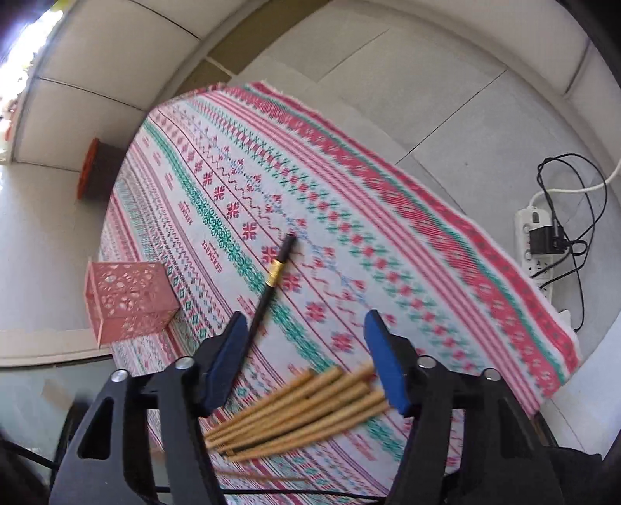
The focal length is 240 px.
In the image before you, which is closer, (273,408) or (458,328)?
(458,328)

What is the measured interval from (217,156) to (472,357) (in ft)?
0.91

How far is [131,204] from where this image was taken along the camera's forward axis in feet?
1.05

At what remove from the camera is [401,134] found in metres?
0.38

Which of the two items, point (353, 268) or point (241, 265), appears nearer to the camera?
point (353, 268)

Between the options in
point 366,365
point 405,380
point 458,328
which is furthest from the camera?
point 366,365

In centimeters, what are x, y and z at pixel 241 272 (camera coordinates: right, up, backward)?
(-5.6, -1.4, -19.8)

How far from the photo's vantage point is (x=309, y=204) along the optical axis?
0.17 metres

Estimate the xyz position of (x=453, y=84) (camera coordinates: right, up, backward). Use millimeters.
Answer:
(298, 348, -320)

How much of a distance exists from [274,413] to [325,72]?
65.1 centimetres

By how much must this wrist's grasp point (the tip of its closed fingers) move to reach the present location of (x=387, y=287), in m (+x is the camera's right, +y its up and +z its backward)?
(0.049, 0.017, -0.013)

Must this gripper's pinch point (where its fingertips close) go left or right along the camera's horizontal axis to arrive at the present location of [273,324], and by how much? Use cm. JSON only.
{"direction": "left", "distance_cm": 2.8}

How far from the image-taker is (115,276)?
0.638ft

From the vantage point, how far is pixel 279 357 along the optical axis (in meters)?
0.18

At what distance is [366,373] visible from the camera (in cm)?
14.5

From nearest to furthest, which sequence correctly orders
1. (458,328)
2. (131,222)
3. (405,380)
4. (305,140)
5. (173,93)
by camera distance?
1. (405,380)
2. (458,328)
3. (305,140)
4. (131,222)
5. (173,93)

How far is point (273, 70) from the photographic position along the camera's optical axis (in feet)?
1.73

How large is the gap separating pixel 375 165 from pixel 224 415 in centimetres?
28.9

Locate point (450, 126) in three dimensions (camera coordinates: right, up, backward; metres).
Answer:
(0.265, 0.240, -0.334)

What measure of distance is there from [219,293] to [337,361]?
123 mm

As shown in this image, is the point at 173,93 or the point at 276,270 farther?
the point at 173,93

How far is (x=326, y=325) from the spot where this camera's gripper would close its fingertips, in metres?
0.04

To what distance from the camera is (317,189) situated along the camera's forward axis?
16.5cm

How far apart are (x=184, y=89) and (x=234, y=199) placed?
3.265ft

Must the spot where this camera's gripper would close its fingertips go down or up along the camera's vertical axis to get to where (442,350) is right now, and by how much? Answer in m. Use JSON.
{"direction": "down", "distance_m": 0.022}

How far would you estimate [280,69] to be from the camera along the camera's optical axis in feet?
1.70

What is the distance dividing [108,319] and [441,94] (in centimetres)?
61.5
